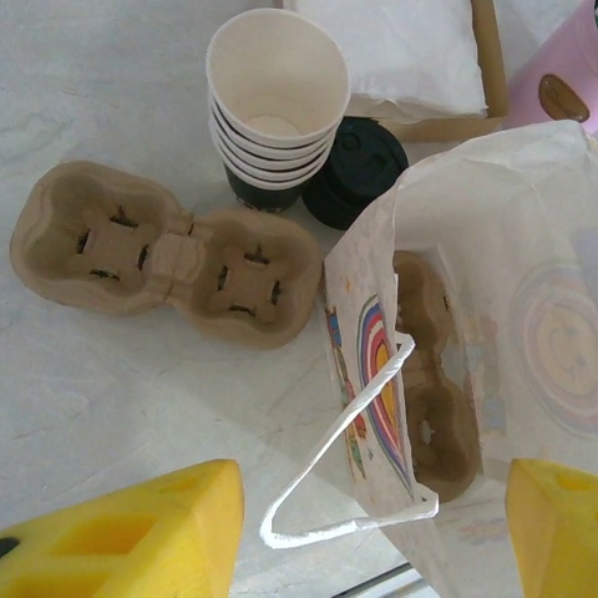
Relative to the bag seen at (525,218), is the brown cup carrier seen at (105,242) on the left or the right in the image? Left.
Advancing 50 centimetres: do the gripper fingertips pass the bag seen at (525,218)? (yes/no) Yes.
